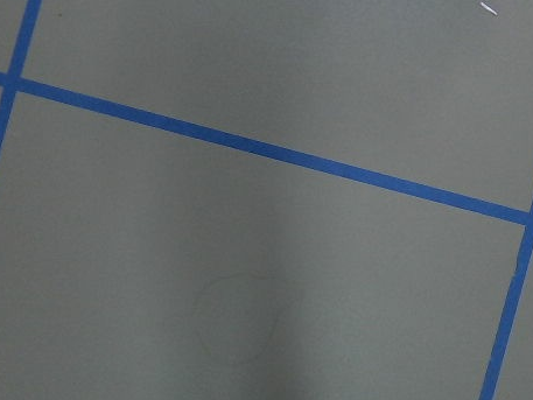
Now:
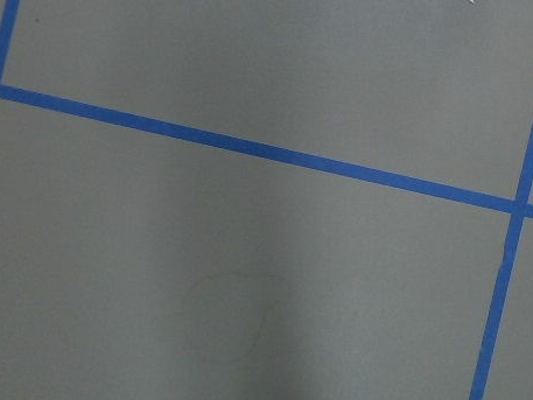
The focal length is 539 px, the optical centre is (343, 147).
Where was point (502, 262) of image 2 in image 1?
[514, 274]
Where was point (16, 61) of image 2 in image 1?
[38, 54]
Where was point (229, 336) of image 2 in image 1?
[239, 337]
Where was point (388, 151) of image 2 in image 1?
[406, 158]
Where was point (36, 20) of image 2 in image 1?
[59, 14]
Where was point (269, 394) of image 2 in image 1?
[278, 397]
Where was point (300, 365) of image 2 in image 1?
[309, 369]
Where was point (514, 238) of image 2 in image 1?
[528, 250]
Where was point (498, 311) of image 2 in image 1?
[509, 323]
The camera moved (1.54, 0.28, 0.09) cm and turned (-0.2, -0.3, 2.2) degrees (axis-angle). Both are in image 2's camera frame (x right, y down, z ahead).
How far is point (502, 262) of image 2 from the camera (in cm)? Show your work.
In image 1: (514, 274)
Lens distortion: small
Corrected for the turn = (514, 274) rotated by (0.2, 0.3, -2.2) degrees = (522, 266)
Shift in x = 522 − 502 = 20 px
Pixels from centre = 522 − 343 = 179 px
Depth = (focal length × move right − pixels from centre × move ahead) ÷ shift = (539 × 1.54 − 179 × 0.09) ÷ 20 = (830.06 − 16.11) ÷ 20 = 813.95 ÷ 20 = 40.7 cm
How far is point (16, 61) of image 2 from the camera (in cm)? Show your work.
In image 1: (38, 54)
Lens distortion: small
Corrected for the turn = (38, 54) rotated by (0.2, 0.3, -2.2) degrees = (38, 64)
Shift in x = 38 − 16 = 22 px
Pixels from centre = 38 − 343 = -305 px
Depth = (focal length × move right − pixels from centre × move ahead) ÷ shift = (539 × 1.54 − (-305) × 0.09) ÷ 22 = (830.06 − (-27.45)) ÷ 22 = 857.51 ÷ 22 = 39.0 cm
